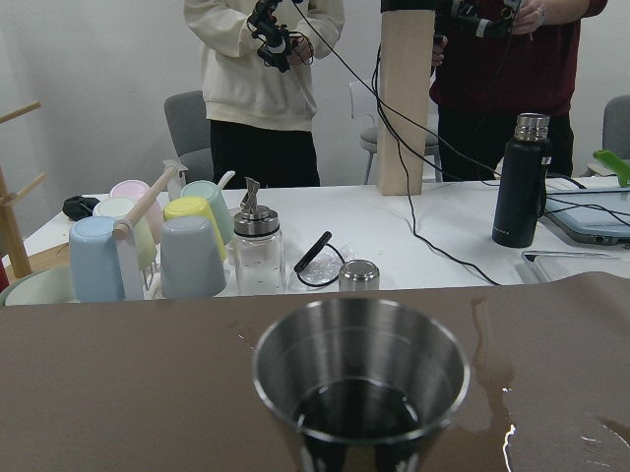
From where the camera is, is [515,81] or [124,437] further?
[515,81]

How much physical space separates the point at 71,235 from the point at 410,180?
0.760 m

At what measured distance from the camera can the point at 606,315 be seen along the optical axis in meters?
0.432

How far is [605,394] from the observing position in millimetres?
342

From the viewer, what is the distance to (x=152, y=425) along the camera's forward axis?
32.4 cm

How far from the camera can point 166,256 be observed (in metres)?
0.503

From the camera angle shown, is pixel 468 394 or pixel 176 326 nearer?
pixel 468 394

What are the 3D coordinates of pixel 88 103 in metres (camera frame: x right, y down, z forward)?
(-1.071, -0.636, 2.152)

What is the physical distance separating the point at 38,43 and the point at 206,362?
2223 millimetres

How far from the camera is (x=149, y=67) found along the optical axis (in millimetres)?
2116

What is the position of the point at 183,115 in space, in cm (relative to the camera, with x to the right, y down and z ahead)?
(-55.5, -51.8, 192.3)

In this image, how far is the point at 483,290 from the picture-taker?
48.1 centimetres

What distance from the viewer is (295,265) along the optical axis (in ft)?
2.397

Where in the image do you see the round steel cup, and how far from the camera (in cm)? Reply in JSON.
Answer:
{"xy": [360, 379], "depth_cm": 23.3}

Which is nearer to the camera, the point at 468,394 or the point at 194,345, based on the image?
the point at 468,394

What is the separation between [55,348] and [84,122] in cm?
208.5

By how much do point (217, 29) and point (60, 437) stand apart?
3.862ft

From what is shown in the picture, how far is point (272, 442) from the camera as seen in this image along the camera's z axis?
1.012 ft
